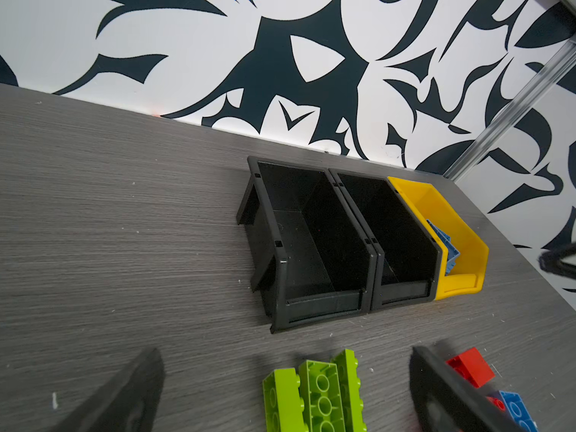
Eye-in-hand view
which direction in depth does the outer black bin near column 313, row 252 travel to get to the lime green lego near column 287, row 431: farther from the camera or closer to it?
closer
On screen, relative to the lime green plastic brick near column 318, row 390, is the outer black bin near column 313, row 252 up or down?
up
Looking at the frame, which way is the lime green lego near column 287, row 431 from the outer black bin near column 313, row 252, up or down?
down
Answer farther or closer: relative to the camera, which way must the lime green plastic brick near column 318, row 390 move to reach the outer black bin near column 313, row 252?
farther
If we want the gripper farther from the lime green plastic brick near column 318, row 390, do we nudge it right or left?
left
